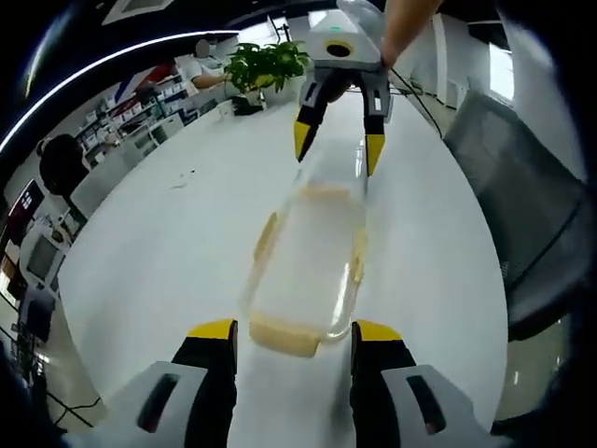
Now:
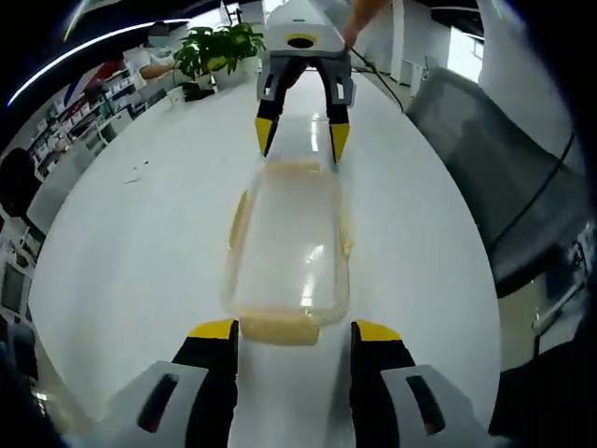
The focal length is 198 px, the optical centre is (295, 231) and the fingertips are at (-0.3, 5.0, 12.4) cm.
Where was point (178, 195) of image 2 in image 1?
[218, 206]
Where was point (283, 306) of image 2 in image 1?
[294, 320]
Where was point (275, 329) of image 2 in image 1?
[280, 338]
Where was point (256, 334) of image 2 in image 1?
[263, 341]
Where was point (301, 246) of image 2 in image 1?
[319, 271]
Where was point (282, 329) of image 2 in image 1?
[285, 339]
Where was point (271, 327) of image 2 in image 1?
[276, 336]
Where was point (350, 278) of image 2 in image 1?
[356, 305]
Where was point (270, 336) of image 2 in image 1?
[274, 344]
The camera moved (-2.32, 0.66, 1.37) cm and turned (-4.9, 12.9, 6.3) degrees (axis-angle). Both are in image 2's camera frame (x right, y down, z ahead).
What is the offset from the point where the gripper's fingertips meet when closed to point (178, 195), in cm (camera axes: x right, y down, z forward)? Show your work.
Same point in image 1: (218, 206)
Lens distortion: too large to triangulate
Estimated depth ~ 24.9 cm
Right of the camera ~ -17.1 cm
Down from the camera ~ -5.2 cm
Offset = (right, down, depth) - fingertips = (-17.1, -5.2, 24.9) - (-0.3, 5.0, 12.4) = (-16.8, -10.2, 12.5) cm
If I closed now, would that point be between the fingertips? no
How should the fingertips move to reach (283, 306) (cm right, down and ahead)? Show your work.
Same point in image 1: (294, 320)
Lens distortion: small
Without the rotation = (294, 320) rotated by (4.9, -12.9, -6.3) degrees = (258, 304)
Parallax in x = 258 - 283 = -25 px
Pixels from centre = 258 - 295 = -37 px
Depth = (focal length * move right - pixels from centre * move ahead) / parallax = (198 * (-2.32) - (-37) * 1.37) / (-25) = (-459.36 - (-50.69)) / (-25) = -408.67 / (-25) = 16.3 cm
Right of the camera ~ -1.1 cm
Down from the camera ~ 6.5 cm
Offset = (right, down, depth) - fingertips = (-1.1, 6.5, 16.3) - (-0.3, 5.0, 12.4) = (-0.8, 1.5, 3.9) cm
If I closed now, would that point be between the fingertips? no
